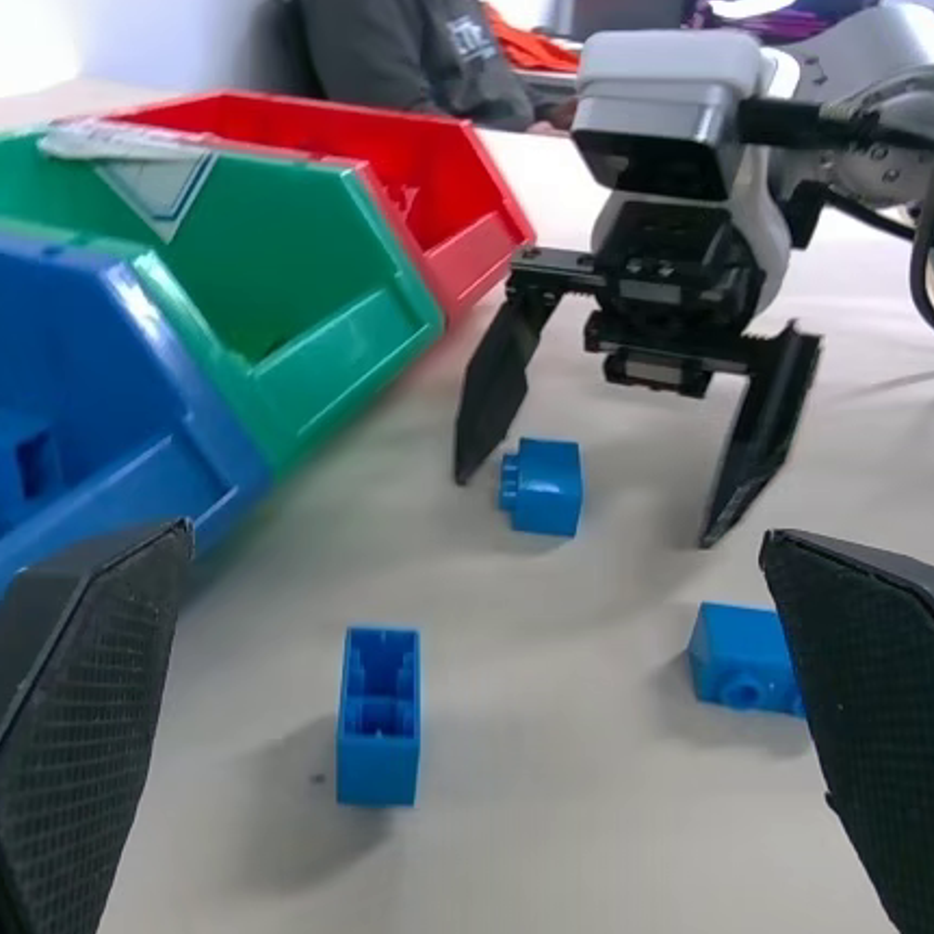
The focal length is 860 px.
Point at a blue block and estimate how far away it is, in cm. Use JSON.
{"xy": [380, 696], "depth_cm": 18.3}
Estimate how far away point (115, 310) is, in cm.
20.1
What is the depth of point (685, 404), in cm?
33.2
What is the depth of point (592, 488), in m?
0.280
